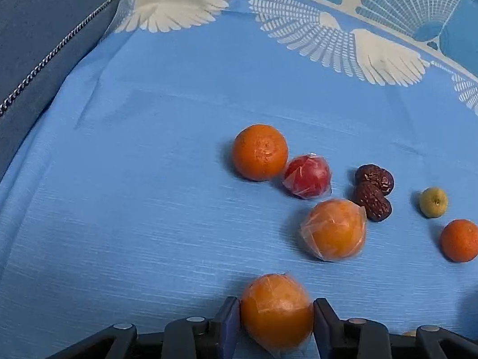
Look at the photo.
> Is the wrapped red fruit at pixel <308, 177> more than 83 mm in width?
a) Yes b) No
b) No
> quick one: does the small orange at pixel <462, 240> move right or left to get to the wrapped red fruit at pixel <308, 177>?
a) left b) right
a) left
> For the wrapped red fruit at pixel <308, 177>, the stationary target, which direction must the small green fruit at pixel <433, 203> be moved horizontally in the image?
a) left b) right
a) left
